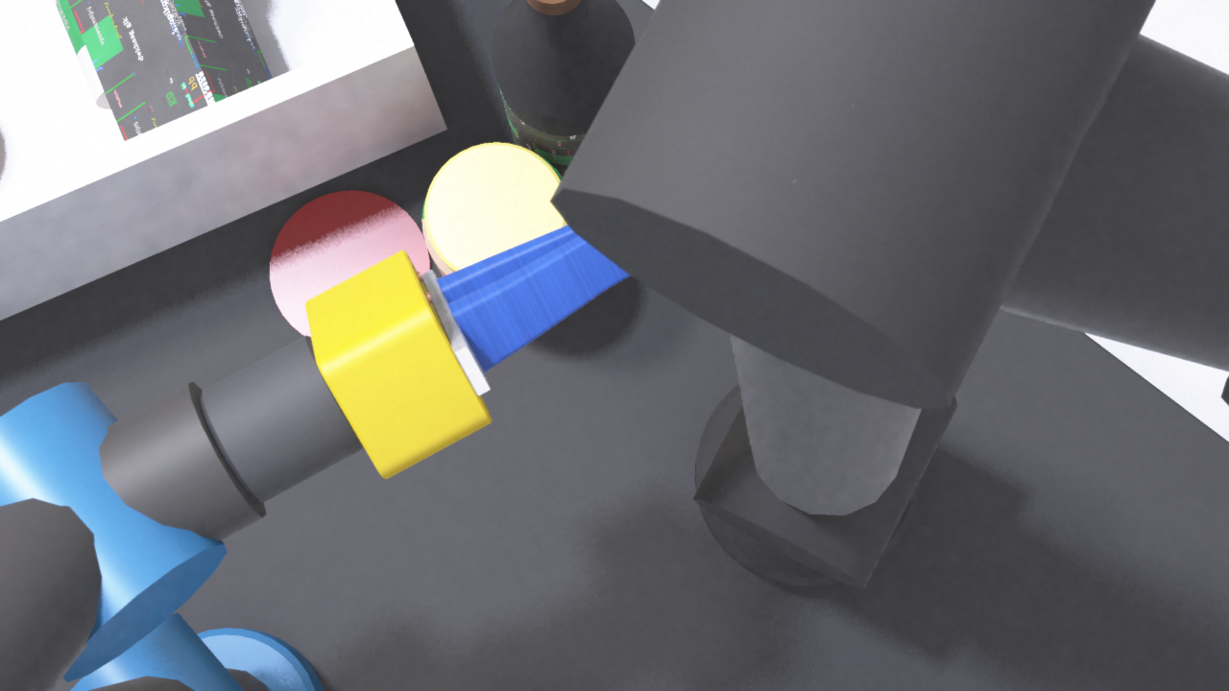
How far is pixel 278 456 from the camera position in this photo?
0.772 m

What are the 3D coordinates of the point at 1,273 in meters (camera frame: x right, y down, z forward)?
(-0.352, -0.042, 1.103)

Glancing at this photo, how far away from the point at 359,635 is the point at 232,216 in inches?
10.57

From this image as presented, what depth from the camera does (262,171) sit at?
1126 mm

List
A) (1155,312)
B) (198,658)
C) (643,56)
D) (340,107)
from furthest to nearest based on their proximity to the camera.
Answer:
(340,107) → (198,658) → (1155,312) → (643,56)

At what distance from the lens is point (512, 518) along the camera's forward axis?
1.162m

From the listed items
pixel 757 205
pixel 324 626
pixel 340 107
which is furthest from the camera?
pixel 324 626

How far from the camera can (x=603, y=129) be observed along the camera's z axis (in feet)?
1.364

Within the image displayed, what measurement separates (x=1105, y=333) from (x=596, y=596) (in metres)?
0.681

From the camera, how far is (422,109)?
3.750ft

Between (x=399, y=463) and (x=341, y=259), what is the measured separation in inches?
17.54

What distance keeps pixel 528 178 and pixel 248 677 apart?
12.88 inches

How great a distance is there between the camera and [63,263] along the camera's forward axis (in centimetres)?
113.4

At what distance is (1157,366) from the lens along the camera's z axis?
1994mm

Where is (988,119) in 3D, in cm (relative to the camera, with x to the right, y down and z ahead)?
(7.7, -4.7, 39.6)

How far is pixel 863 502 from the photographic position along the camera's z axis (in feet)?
3.108

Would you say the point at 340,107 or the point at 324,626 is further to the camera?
the point at 324,626

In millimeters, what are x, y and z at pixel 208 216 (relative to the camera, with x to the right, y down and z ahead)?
(-246, -78, 1165)

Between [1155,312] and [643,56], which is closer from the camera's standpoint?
[643,56]

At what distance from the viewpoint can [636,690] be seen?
3.756 ft

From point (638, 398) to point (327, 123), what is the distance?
9.86 inches

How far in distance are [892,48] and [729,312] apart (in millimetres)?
88
